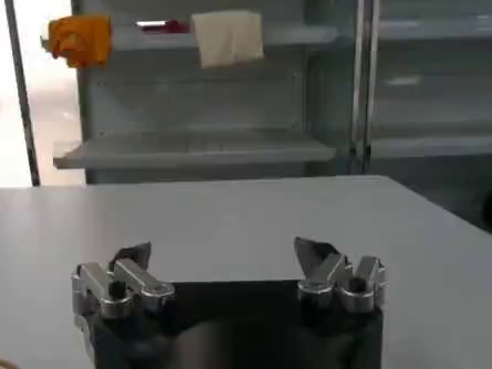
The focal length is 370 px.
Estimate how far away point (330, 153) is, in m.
1.172
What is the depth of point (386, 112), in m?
1.473
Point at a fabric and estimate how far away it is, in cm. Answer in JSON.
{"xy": [228, 30], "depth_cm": 107.8}
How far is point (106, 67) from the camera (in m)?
1.458
